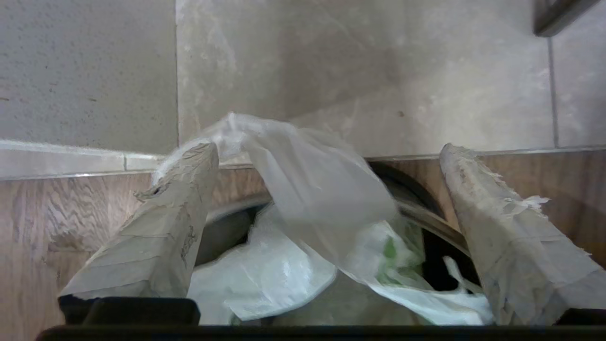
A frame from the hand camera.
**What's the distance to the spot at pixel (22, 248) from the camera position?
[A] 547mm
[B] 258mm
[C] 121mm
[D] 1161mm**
[A]

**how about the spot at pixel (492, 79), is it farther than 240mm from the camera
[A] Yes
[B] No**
[A]

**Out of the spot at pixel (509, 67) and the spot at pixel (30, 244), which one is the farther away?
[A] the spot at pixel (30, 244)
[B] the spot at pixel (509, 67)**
[A]

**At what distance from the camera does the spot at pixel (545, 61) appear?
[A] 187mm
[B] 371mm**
[B]

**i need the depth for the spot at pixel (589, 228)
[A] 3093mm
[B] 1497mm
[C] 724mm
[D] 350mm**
[D]

